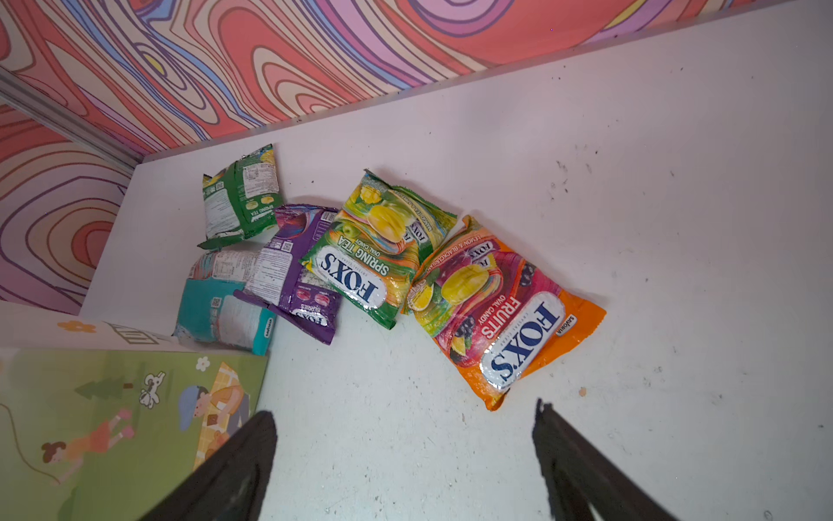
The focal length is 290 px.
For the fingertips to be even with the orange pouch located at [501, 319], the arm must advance 15.9 centimetres.
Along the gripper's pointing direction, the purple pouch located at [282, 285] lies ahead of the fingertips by 24.1 centimetres.
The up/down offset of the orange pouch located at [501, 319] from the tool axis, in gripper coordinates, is 8.0 centimetres down.
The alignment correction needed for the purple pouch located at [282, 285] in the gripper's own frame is 14.9 centimetres left and 9.6 centimetres down.
